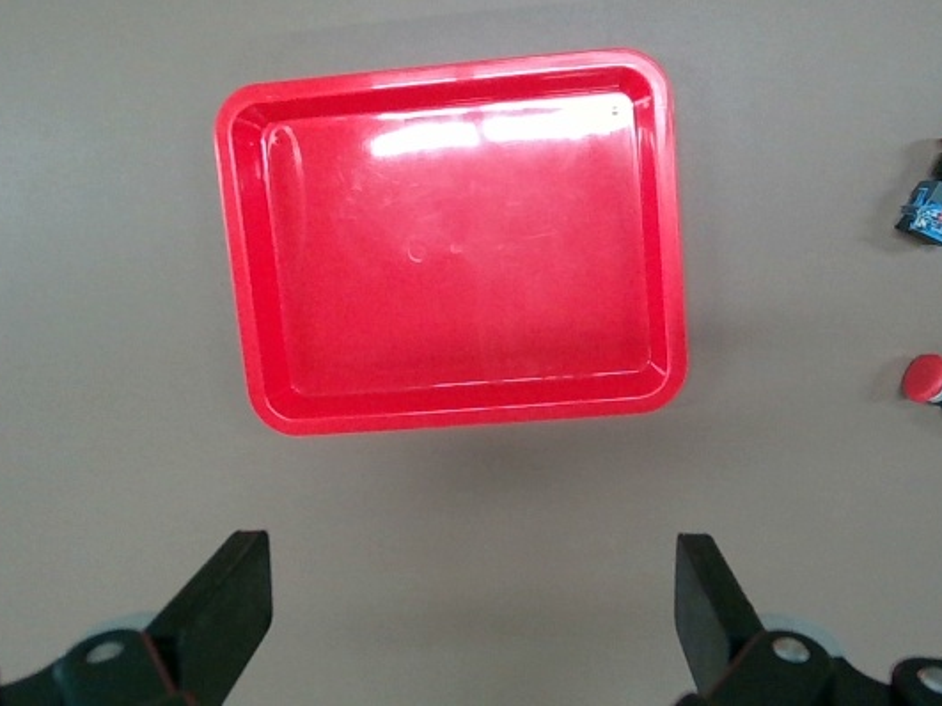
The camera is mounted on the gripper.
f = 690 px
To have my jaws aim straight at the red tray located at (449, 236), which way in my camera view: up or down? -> Up
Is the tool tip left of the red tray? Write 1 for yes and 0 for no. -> 0
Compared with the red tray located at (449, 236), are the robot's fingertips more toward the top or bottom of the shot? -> Bottom
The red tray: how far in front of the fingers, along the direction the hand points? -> 374 mm
